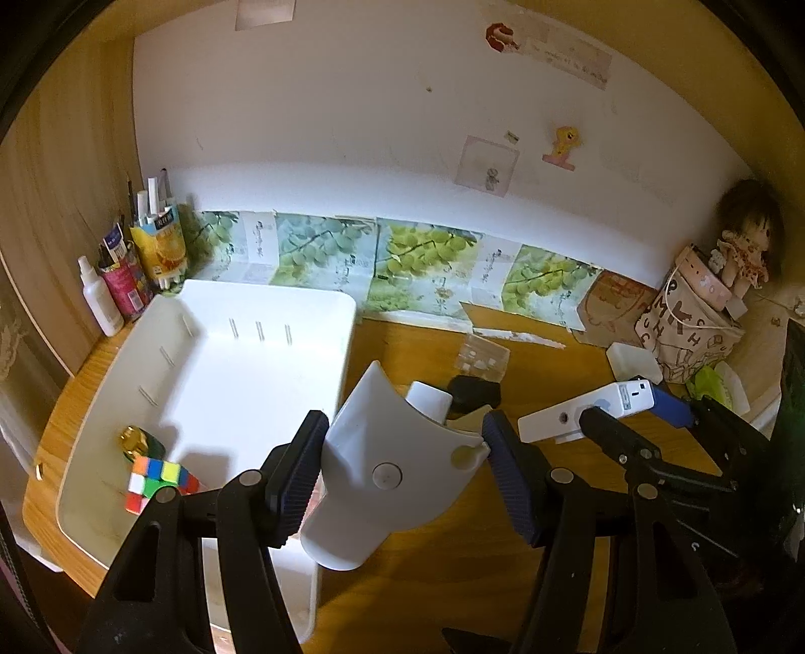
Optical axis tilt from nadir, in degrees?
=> 45
